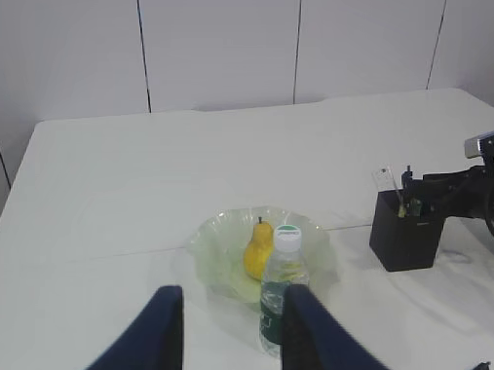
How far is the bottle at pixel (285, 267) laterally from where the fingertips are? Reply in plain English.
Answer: The side offset from the fingertips to the bottle at pixel (285, 267) works out to 0.067 m right.
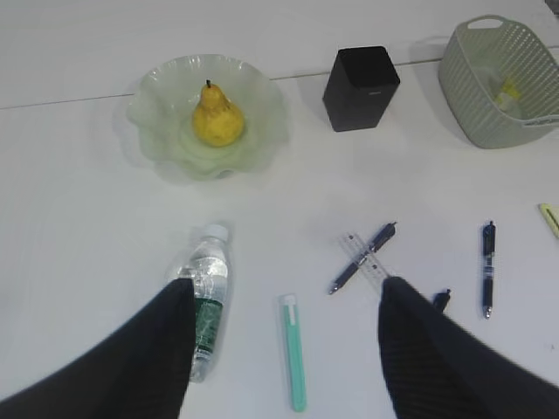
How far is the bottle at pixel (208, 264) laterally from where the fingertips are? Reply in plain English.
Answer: The side offset from the fingertips to the bottle at pixel (208, 264) works out to 0.089 m left.
